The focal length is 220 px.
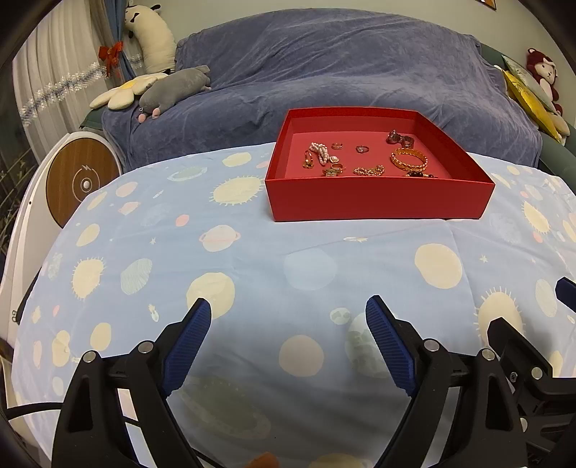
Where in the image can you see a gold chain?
[368, 170]

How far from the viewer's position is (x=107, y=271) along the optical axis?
0.678ft

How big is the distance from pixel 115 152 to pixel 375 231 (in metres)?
1.217

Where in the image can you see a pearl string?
(322,152)

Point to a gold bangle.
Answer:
[409,159]

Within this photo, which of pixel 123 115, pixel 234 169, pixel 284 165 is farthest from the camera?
pixel 123 115

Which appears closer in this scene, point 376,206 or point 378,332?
point 378,332

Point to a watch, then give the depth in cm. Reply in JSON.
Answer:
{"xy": [400, 138], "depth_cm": 31.2}

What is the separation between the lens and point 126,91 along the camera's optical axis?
74.0 centimetres

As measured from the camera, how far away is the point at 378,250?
0.606ft

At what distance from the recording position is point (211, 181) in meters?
0.297

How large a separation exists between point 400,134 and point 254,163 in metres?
0.270

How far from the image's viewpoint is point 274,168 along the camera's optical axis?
0.222 m

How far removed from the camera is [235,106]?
72.2 centimetres

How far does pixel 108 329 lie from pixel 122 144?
3.634 ft

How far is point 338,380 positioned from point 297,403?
3.0 centimetres

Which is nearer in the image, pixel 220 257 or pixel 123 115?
pixel 220 257

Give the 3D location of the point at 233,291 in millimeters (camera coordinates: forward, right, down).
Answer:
(174, -45, 40)

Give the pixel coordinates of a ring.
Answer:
(361, 148)

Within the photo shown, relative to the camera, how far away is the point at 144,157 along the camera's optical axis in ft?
2.809

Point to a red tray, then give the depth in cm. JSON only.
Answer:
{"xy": [378, 201], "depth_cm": 19.3}

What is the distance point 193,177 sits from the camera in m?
0.315

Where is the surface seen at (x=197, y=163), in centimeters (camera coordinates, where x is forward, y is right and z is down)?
(35.1, -16.0, -13.8)
